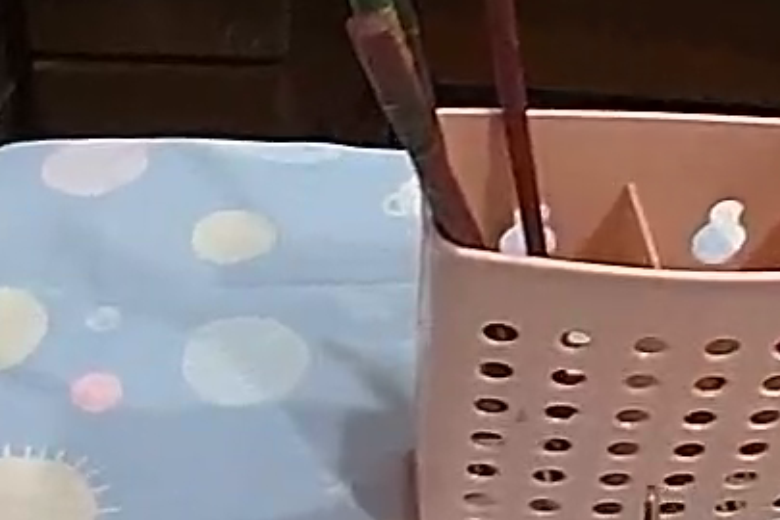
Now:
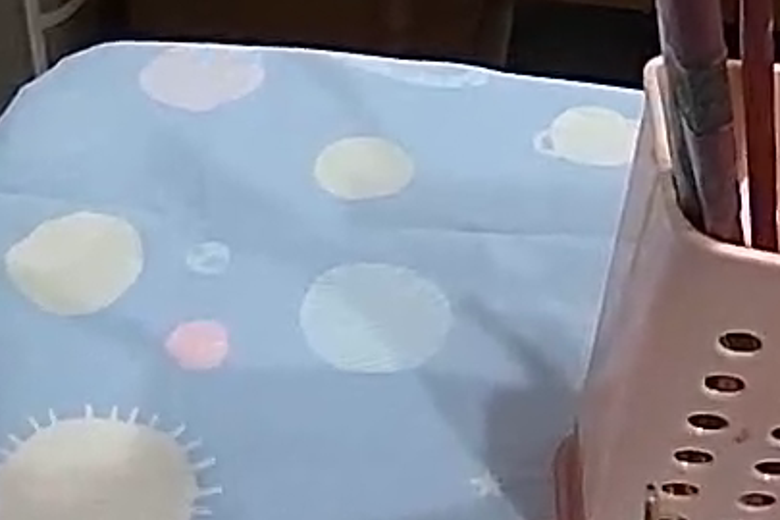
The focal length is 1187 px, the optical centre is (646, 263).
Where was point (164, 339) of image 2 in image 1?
[68, 388]
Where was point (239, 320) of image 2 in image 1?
[130, 369]
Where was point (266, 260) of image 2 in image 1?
[152, 319]
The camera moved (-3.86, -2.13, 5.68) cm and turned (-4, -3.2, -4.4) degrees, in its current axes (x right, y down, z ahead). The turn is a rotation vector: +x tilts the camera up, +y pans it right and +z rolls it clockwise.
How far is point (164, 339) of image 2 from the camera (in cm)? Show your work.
Match in image 1: (68, 388)
Lens distortion: too large to triangulate
Depth ≈ 34.6 cm
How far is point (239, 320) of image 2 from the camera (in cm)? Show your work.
Match in image 1: (130, 369)
Lens distortion: too large to triangulate
Depth ≈ 35.9 cm
